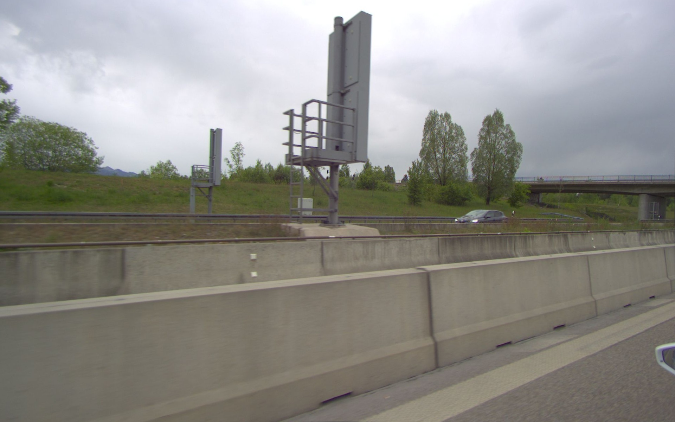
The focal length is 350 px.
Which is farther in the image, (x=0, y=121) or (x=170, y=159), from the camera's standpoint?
(x=170, y=159)

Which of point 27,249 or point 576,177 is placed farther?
point 576,177

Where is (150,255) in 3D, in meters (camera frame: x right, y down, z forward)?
(-2.97, 0.63, 5.43)

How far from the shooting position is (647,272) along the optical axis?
6.66 meters

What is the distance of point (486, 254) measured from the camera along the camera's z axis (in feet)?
33.1

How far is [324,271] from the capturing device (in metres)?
7.05

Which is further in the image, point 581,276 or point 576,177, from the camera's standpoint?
point 576,177

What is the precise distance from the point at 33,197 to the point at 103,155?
16.3 meters

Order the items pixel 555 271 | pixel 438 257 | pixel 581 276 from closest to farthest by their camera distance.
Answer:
pixel 555 271 < pixel 581 276 < pixel 438 257

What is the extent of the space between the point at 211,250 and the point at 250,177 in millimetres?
39737

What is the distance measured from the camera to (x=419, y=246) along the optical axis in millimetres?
8668

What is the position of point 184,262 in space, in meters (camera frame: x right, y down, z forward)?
(-2.56, 0.77, 5.69)

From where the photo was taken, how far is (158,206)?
2310 cm

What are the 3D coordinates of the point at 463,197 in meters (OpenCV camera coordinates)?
(17.66, -2.19, 49.71)

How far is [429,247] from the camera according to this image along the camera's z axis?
8.83 meters

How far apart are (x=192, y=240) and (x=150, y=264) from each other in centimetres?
101

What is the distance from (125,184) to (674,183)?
3519 inches

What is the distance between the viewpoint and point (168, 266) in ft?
18.2

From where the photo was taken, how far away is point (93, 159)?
32595 millimetres

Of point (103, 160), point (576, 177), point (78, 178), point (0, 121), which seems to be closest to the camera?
point (0, 121)

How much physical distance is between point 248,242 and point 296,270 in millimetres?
1075

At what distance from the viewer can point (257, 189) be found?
34119 mm

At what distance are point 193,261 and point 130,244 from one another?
3.10 feet
